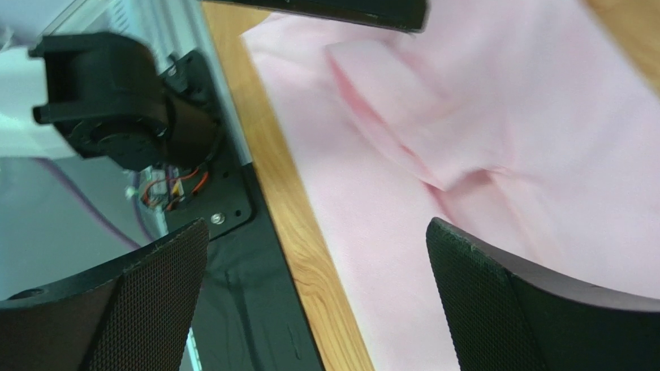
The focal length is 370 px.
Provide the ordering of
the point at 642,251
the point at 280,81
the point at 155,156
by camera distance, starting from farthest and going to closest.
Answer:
the point at 280,81
the point at 155,156
the point at 642,251

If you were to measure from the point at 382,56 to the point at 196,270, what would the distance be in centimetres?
24.4

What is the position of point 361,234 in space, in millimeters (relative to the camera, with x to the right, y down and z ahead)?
(25, 40, 296)

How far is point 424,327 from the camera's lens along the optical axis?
0.27m

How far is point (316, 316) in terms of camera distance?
302mm

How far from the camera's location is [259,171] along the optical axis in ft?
1.13

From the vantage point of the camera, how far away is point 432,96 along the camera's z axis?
288 mm

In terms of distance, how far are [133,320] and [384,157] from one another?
0.23 metres

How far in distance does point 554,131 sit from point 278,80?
9.23 inches

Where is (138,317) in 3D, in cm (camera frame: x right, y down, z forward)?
(-4.9, 3.3, 9.1)

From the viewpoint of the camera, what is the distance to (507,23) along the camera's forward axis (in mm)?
272

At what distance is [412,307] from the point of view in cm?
27.3

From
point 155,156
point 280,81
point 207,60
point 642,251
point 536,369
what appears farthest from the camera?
point 207,60

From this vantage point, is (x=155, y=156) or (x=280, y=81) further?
(x=280, y=81)

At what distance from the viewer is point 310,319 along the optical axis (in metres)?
0.30

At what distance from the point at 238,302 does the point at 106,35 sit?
23.9 centimetres

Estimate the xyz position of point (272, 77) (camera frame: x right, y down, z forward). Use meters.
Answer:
(-0.056, -0.105, 0.351)

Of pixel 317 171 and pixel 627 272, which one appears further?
pixel 317 171

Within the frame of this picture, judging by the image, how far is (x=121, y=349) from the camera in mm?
84

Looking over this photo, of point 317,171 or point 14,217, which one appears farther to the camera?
point 14,217

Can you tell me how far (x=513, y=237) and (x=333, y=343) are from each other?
15.8 centimetres

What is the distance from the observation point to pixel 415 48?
29.8 centimetres

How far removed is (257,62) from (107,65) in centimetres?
15.1
